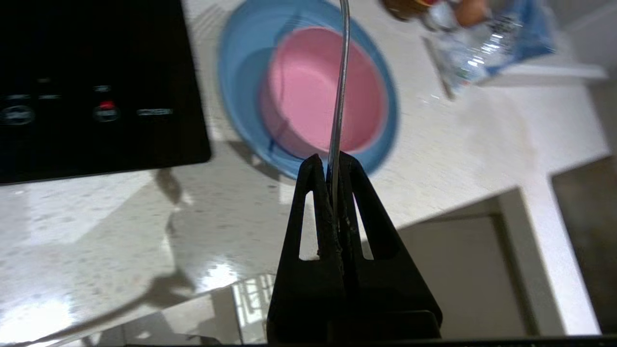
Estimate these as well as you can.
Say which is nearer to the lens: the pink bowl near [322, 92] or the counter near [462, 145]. the pink bowl
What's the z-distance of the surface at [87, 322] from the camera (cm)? 19.7 cm
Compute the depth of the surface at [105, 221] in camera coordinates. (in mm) 216 mm
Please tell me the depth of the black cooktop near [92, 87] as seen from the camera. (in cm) 22.7 cm
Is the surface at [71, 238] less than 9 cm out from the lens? no
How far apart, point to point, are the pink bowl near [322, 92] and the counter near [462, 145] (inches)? 9.3 in
